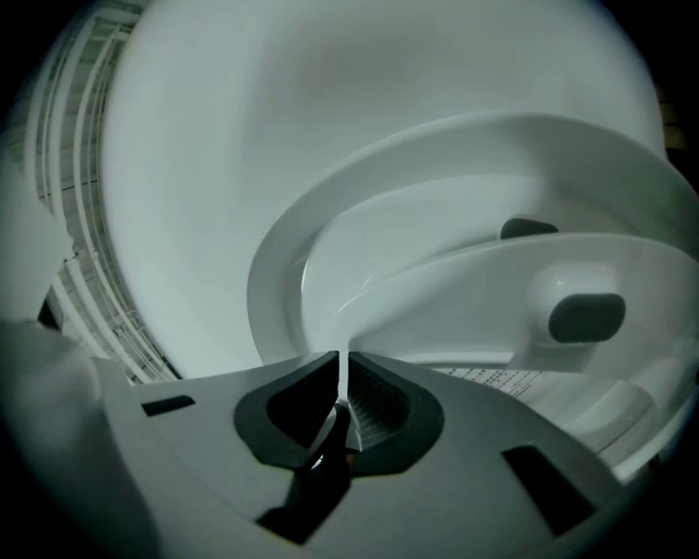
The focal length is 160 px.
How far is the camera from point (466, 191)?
93mm

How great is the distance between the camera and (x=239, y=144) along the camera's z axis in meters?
0.15

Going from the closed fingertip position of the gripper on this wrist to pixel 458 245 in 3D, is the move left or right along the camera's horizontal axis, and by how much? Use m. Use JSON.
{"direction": "right", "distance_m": 0.103}

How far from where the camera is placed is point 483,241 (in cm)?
11.6

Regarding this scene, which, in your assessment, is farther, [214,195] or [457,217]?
[214,195]

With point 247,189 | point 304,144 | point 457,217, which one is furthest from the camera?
point 247,189

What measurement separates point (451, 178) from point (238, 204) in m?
0.23

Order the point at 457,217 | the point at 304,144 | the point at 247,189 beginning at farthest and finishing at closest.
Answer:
the point at 247,189 → the point at 304,144 → the point at 457,217

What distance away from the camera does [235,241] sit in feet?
0.63

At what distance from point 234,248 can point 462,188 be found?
0.831 ft

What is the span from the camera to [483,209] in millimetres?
92

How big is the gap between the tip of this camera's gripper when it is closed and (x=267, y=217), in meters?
0.16

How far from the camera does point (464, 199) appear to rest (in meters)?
0.10

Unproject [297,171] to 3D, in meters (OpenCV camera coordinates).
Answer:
(-0.047, -0.101, 0.144)

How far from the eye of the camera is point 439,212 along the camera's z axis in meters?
0.11

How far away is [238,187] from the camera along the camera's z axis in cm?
17.0

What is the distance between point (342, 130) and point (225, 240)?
0.20 meters

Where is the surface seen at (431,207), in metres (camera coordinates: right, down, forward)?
(0.064, -0.050, 0.110)

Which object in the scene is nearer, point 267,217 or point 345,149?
point 345,149

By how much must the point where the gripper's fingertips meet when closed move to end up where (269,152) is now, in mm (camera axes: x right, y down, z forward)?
(-76, -186, 39)

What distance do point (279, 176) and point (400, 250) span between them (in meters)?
0.14

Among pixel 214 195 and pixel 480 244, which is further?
pixel 214 195

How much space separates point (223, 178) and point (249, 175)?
0.170 ft

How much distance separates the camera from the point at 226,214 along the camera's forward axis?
0.606 ft

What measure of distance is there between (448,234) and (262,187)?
0.19 metres

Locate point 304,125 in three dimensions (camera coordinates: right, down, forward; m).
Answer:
(-0.040, -0.146, 0.126)
